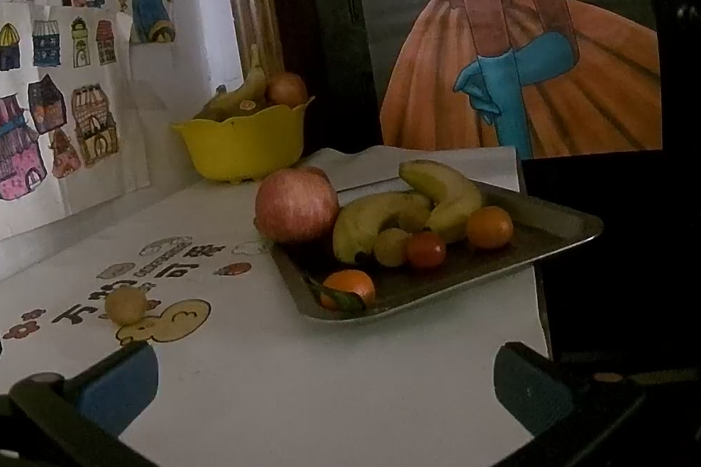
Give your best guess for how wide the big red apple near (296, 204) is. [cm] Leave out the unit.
7
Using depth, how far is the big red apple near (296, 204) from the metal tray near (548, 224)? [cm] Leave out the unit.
19
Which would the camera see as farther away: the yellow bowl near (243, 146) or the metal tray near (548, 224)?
yellow bowl
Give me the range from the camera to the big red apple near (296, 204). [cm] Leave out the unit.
39
